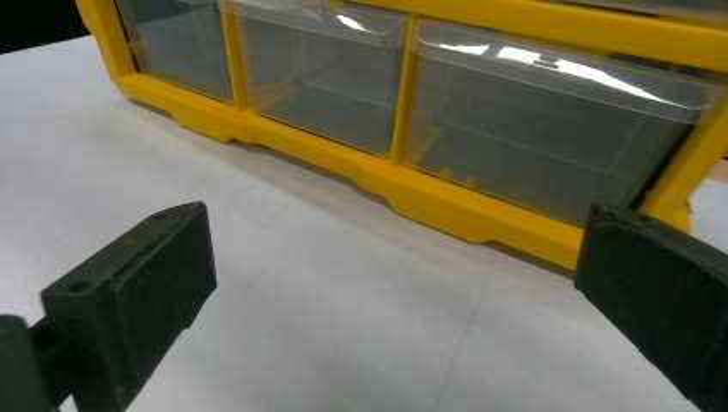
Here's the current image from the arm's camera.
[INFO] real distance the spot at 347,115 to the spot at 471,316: 129 millimetres
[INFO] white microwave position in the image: No white microwave in this image
